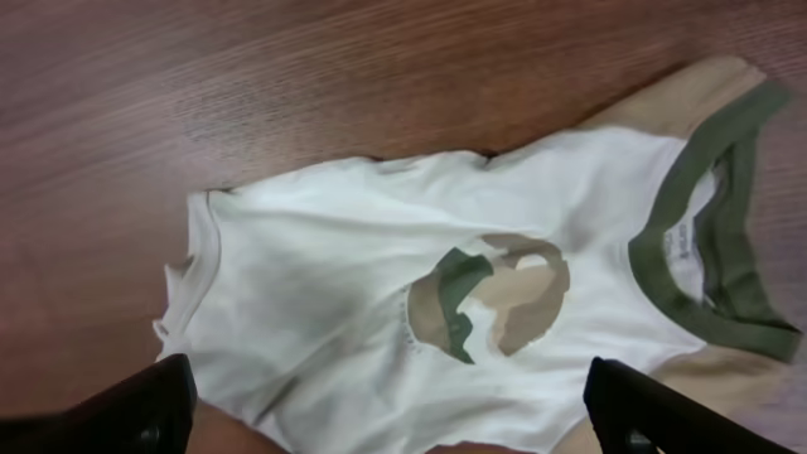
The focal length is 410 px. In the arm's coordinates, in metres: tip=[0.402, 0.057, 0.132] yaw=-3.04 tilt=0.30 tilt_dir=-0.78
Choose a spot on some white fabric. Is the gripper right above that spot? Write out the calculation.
White fabric: pixel (318, 240)
Spot straight below the gripper: (450, 239)
Offset right in the image ≈ -0.080 m
Offset up in the image ≈ -0.005 m
Image right, in the arm's axes = (cos(yaw), sin(yaw)) = (cos(-3.04), sin(-3.04)) = (-0.995, -0.101)
Image up, in the arm's axes = (-sin(yaw), cos(yaw)) = (0.101, -0.995)
Move = offset right × image right + offset up × image up = -0.080 × (-0.995, -0.101) + (-0.005) × (0.101, -0.995) = (0.079, 0.013) m
Target = tip + move = (0.402, 0.057) + (0.079, 0.013) = (0.481, 0.070) m
Distance to move = √(0.079² + 0.013²) = 0.080 m
Lined up (within 0.02 m)? 0.080 ≥ 0.02, so no
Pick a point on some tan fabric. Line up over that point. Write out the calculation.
Tan fabric: pixel (668, 107)
Spot straight below the gripper: (450, 239)
Offset right in the image ≈ 0.103 m
Offset up in the image ≈ 0.070 m
Image right, in the arm's axes = (cos(yaw), sin(yaw)) = (cos(-3.04), sin(-3.04)) = (-0.995, -0.101)
Image up, in the arm's axes = (-sin(yaw), cos(yaw)) = (0.101, -0.995)
Move = offset right × image right + offset up × image up = 0.103 × (-0.995, -0.101) + 0.070 × (0.101, -0.995) = (-0.095, -0.080) m
Target = tip + move = (0.402, 0.057) + (-0.095, -0.080) = (0.307, -0.023) m
Distance to move = √((-0.095)² + (-0.080)²) = 0.124 m
Lined up before moving (within 0.02 m)? 0.124 ≥ 0.02, so no
